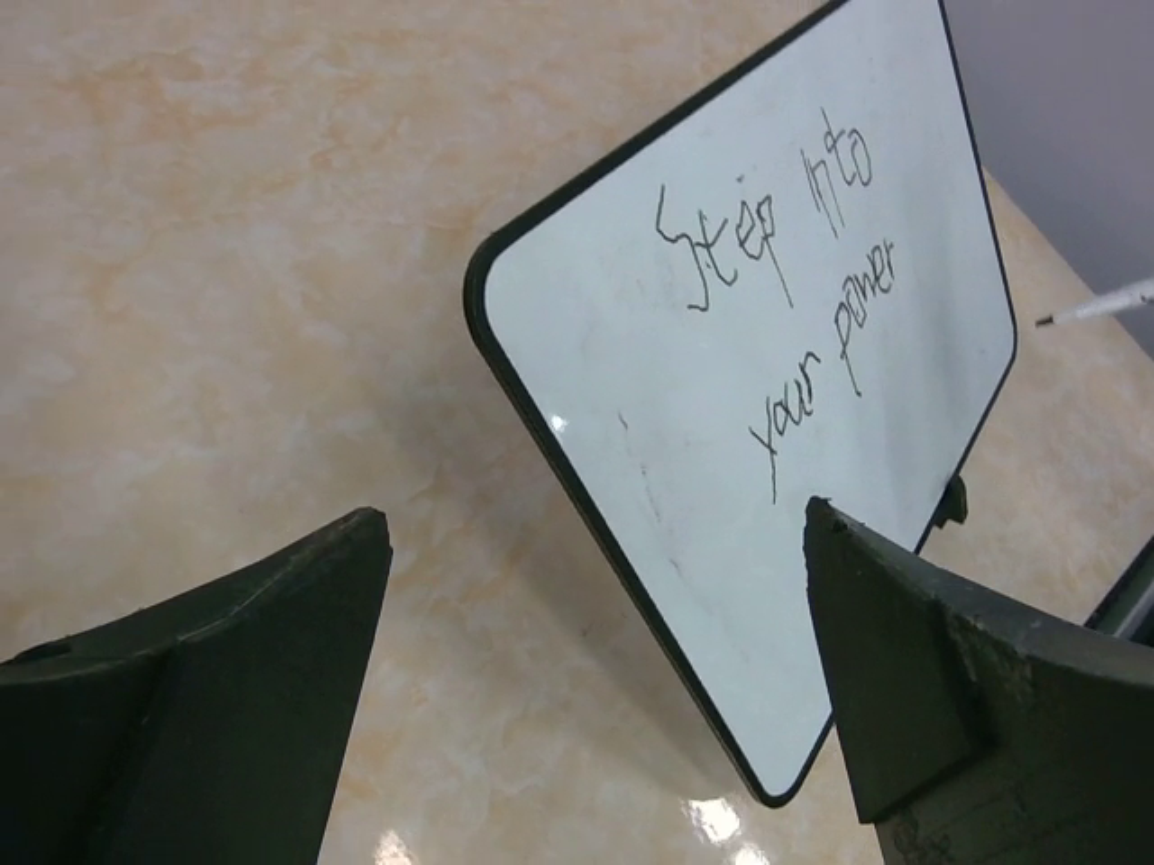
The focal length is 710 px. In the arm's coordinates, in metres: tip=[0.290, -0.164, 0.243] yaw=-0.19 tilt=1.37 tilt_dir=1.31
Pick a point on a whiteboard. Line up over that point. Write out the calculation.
Whiteboard: pixel (751, 319)
Where the gripper would land: (451, 681)
Gap right in the picture ≈ 0.100 m
Gap up in the picture ≈ 0.136 m
Picture right, in the arm's axes = (cos(yaw), sin(yaw)) = (cos(-0.19), sin(-0.19)) = (0.982, -0.189)
Picture up, in the arm's axes = (-sin(yaw), cos(yaw)) = (0.189, 0.982)
Move = gap right × picture right + gap up × picture up = 0.100 × (0.982, -0.189) + 0.136 × (0.189, 0.982) = (0.124, 0.115) m
New position = tip + move = (0.290, -0.164) + (0.124, 0.115) = (0.414, -0.049) m
Length of the move = √(0.124² + 0.115²) = 0.169 m
Lined up already (within 0.02 m)? 0.169 ≥ 0.02, so no
